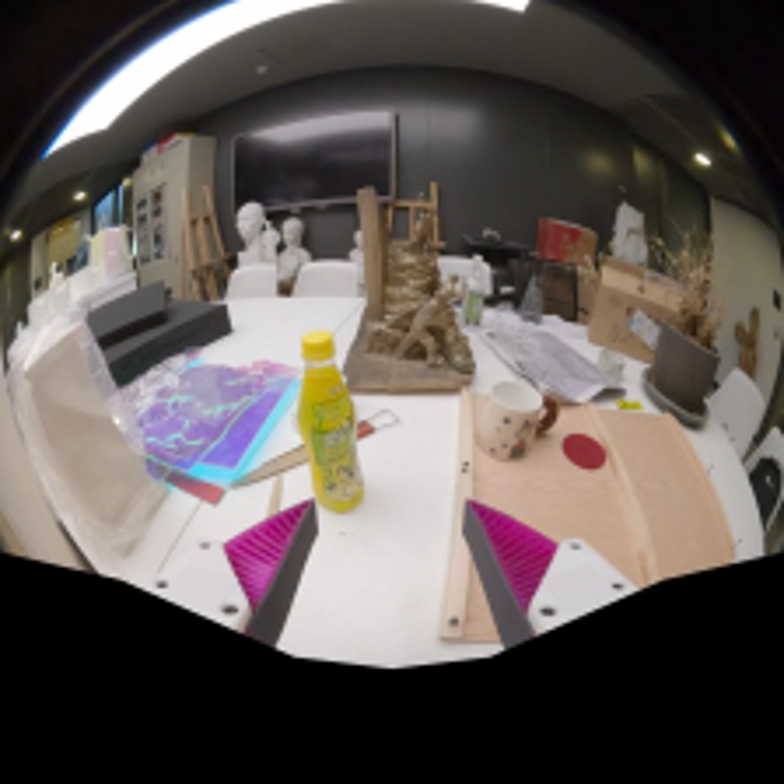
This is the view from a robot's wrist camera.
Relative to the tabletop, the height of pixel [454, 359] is 54 mm.
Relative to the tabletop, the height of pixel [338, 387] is 173 mm.
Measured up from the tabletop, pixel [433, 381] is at 31 mm.
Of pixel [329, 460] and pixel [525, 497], pixel [329, 460] is higher.
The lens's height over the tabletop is 328 mm.
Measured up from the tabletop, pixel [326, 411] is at 155 mm.
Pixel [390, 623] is 0 mm above the tabletop.
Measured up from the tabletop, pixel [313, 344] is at 220 mm.
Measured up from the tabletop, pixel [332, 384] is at 179 mm.
